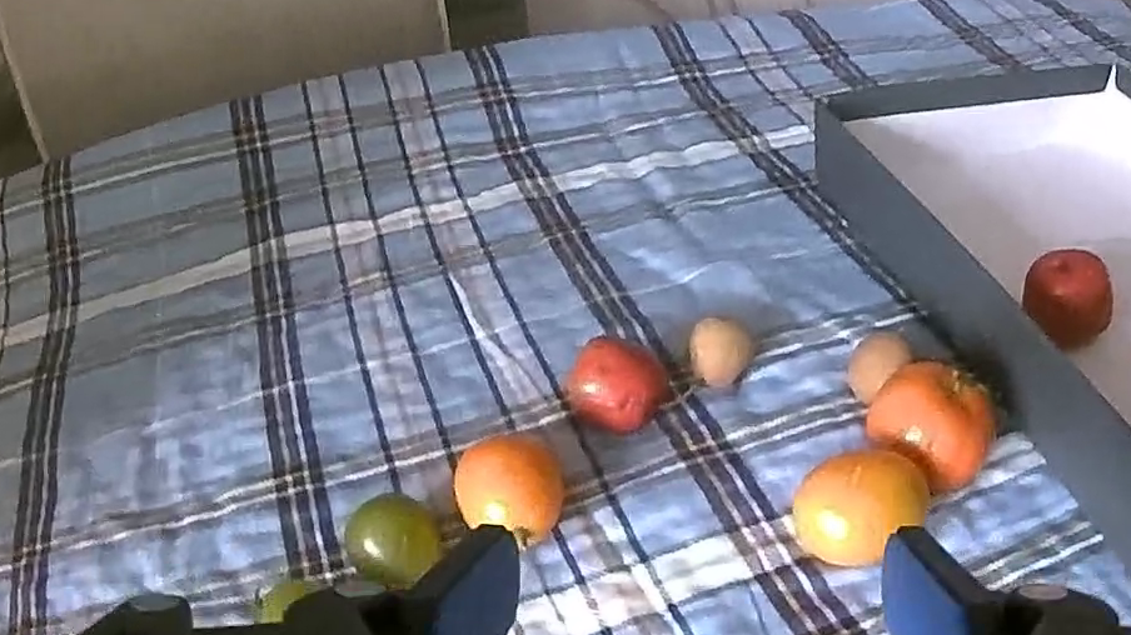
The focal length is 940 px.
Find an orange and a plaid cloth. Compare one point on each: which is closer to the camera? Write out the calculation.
Orange: at (853, 500), depth ≈ 24.9 cm
Plaid cloth: at (173, 348), depth ≈ 33.5 cm
Comparison: 24.9 < 33.5
Closer to the camera: orange
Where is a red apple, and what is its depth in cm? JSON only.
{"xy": [1069, 291], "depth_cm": 30.5}
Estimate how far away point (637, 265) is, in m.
0.373
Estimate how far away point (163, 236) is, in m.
0.386
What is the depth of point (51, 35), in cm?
45.4
